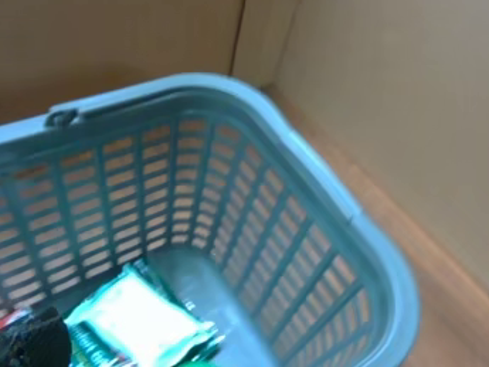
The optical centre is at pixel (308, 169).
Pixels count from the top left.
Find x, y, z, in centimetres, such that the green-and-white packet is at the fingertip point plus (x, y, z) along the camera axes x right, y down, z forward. [-17.2, 13.0, 37.1]
